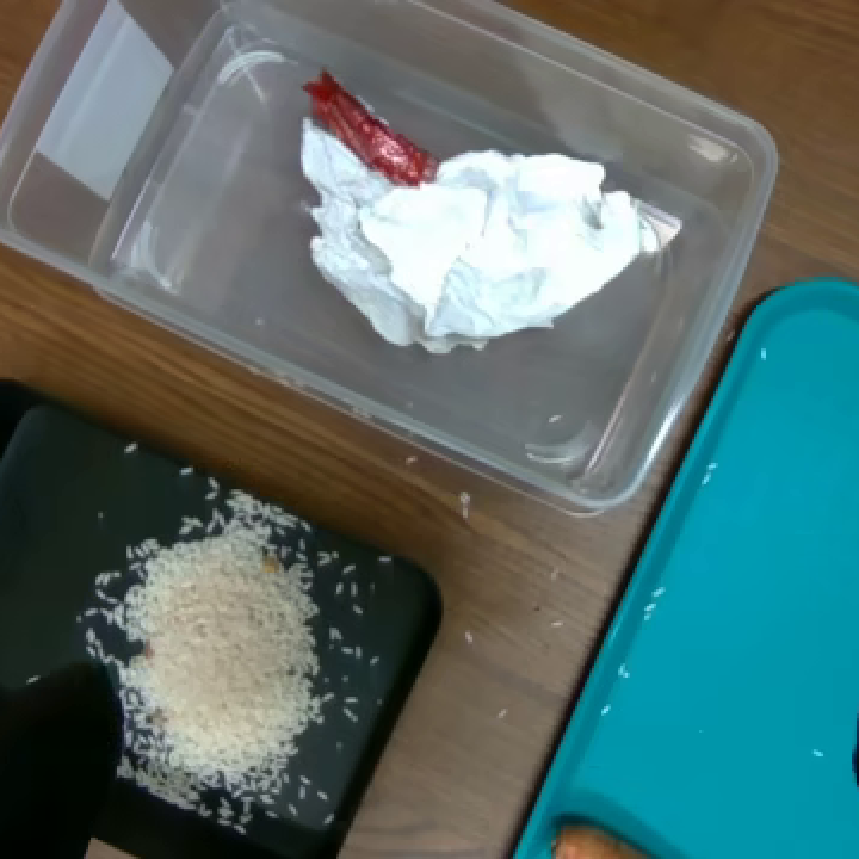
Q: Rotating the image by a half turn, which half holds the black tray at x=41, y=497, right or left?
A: Right
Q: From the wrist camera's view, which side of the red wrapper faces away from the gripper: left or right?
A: Left
